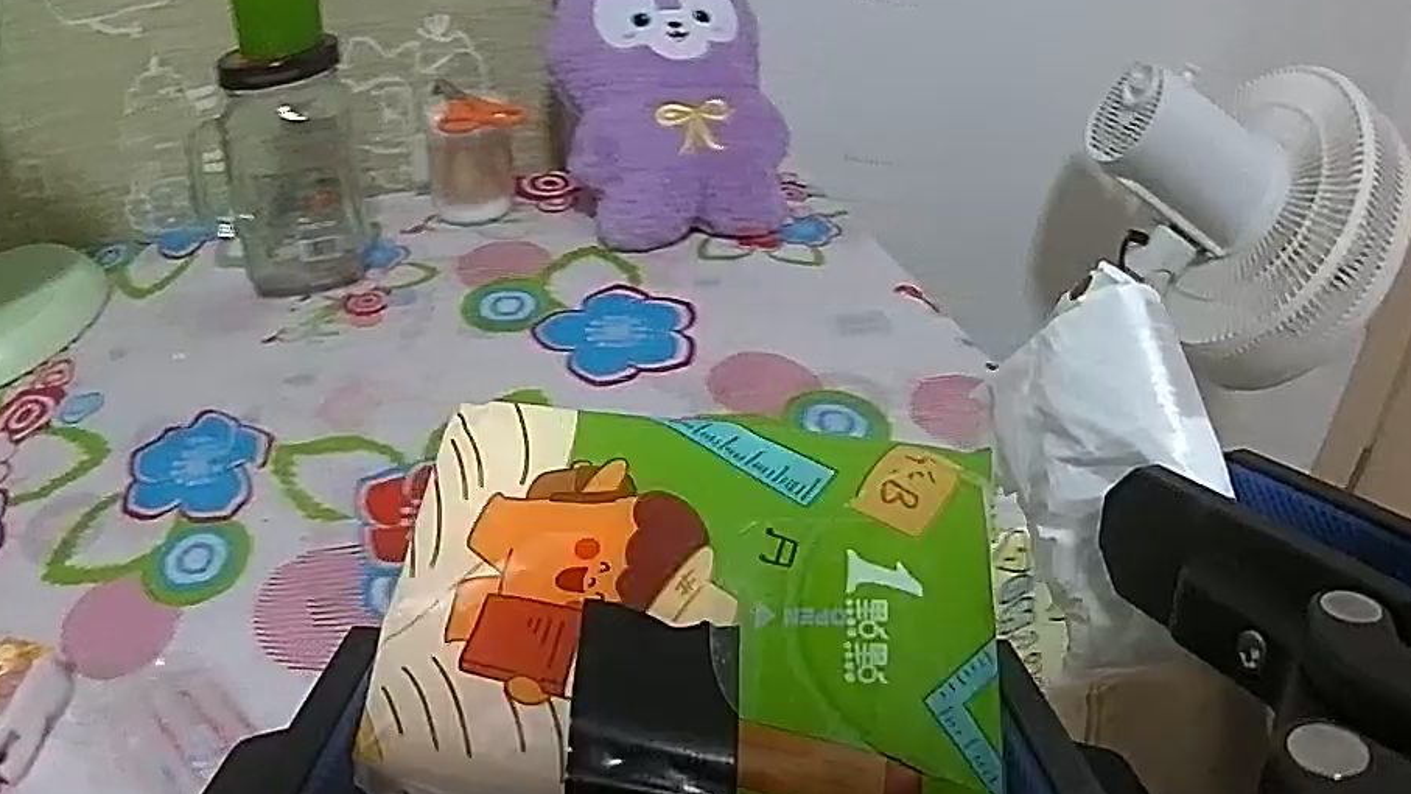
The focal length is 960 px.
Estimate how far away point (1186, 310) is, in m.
0.703
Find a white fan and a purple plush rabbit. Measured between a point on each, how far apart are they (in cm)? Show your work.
White fan: at (1281, 196), depth ≈ 63.2 cm
Purple plush rabbit: at (675, 139), depth ≈ 54.6 cm
Gap in the image plane ≈ 47.6 cm
Depth gap = 63.2 − 54.6 = 8.6 cm
Distance = √(gap in the image plane² + depth gap²) = √(47.6² + 8.6²) = 48.4 cm
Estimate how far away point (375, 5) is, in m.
0.582
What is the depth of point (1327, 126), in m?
0.605
